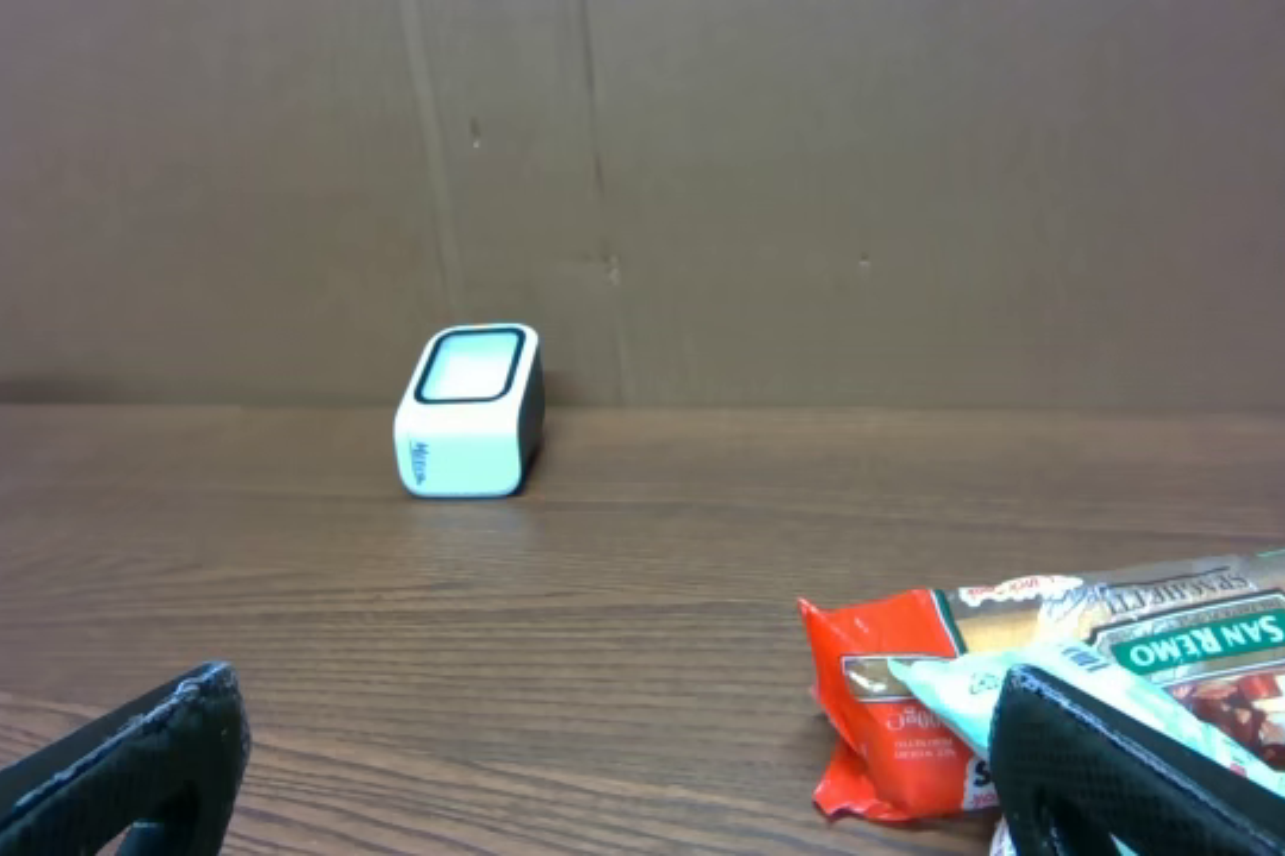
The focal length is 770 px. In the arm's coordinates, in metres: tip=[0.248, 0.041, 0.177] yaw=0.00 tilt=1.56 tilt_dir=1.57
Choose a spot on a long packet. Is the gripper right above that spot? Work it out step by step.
Long packet: at (1248, 631)
Spot straight below the gripper: below the picture
Offset right in the picture ≈ 0.226 m
Offset up in the picture ≈ 0.158 m
Picture right, in the arm's axes = (cos(yaw), sin(yaw)) = (cos(0.00), sin(0.00)) = (1.000, 0.000)
Picture up, in the arm's axes = (-sin(yaw), cos(yaw)) = (0.000, 1.000)
Move = offset right × picture right + offset up × picture up = 0.226 × (1.000, 0.000) + 0.158 × (0.000, 1.000) = (0.226, 0.158) m
New position = tip + move = (0.248, 0.041) + (0.226, 0.158) = (0.474, 0.199) m
Distance to move = √(0.226² + 0.158²) = 0.276 m
Lined up (within 0.02 m)? 0.276 ≥ 0.02, so no
